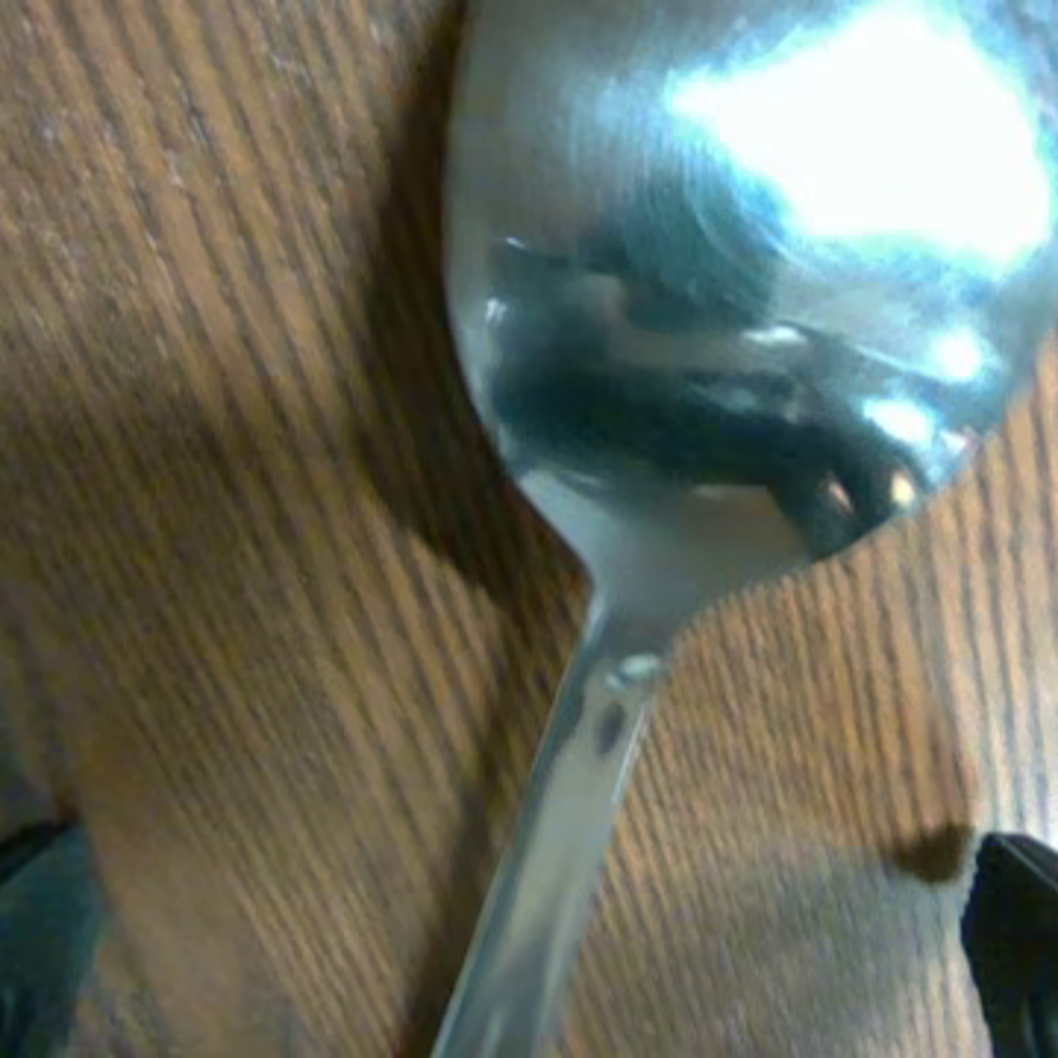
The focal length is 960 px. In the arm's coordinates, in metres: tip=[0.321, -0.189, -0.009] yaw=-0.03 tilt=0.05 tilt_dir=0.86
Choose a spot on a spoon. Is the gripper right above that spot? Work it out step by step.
Spoon: at (771, 186)
Going straight down, the gripper lands at: (521, 862)
Error right in the image ≈ 0.015 m
Error up in the image ≈ 0.065 m
Image right, in the arm's axes = (cos(yaw), sin(yaw)) = (cos(-0.03), sin(-0.03)) = (1.000, -0.030)
Image up, in the arm's axes = (-sin(yaw), cos(yaw)) = (0.030, 1.000)
Move = error right × image right + error up × image up = 0.015 × (1.000, -0.030) + 0.065 × (0.030, 1.000) = (0.017, 0.065) m
New position = tip + move = (0.321, -0.189) + (0.017, 0.065) = (0.338, -0.124) m
Distance to move = √(0.017² + 0.065²) = 0.067 m
Lined up (within 0.02 m)? 0.067 ≥ 0.02, so no
